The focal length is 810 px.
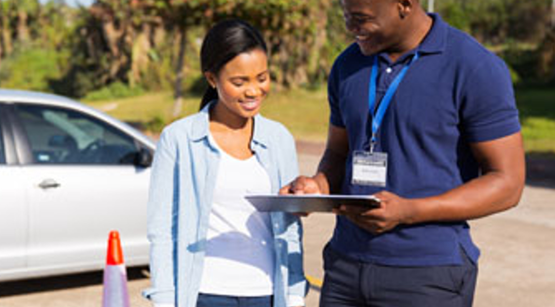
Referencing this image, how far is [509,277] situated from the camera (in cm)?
687

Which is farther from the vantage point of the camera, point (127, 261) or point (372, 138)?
point (127, 261)

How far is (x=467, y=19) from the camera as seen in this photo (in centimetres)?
5140

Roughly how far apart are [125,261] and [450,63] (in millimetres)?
4376

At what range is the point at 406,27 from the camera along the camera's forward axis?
2312mm

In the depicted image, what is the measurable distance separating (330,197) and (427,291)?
0.42m

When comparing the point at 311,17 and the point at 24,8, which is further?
the point at 24,8

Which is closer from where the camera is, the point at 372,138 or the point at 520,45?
the point at 372,138

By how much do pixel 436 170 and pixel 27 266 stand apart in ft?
13.9

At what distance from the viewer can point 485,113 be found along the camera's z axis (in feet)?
7.22

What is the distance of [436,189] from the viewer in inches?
89.4

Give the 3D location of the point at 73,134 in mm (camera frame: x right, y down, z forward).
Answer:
(-1727, -158, 6868)

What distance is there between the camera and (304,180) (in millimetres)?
2500

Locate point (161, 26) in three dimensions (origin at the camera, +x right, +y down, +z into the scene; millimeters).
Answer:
(-3581, -3906, 24902)

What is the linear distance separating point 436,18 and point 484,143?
426 mm

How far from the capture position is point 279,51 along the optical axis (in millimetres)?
36859

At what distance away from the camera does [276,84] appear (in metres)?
36.8

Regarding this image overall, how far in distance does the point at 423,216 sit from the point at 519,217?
8203mm

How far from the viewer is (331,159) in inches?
107

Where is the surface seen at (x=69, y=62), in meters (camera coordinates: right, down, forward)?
(-12.32, -5.35, 47.90)

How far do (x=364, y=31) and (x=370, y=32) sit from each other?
17 mm

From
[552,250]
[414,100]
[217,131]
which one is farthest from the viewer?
[552,250]

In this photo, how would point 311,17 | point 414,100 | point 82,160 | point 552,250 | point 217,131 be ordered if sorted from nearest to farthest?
point 414,100
point 217,131
point 82,160
point 552,250
point 311,17
